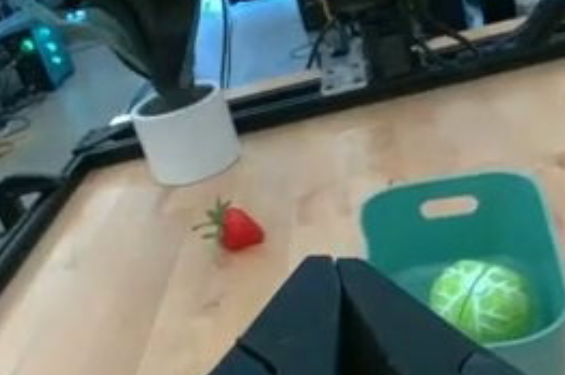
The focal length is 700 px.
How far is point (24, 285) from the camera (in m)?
0.587
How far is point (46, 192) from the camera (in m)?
0.727
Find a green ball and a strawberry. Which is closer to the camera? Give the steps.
Green ball: at (479, 292), depth ≈ 34.7 cm
Strawberry: at (231, 227), depth ≈ 53.4 cm
Depths: 34.7 < 53.4
Closer: green ball
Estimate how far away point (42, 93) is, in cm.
505.1
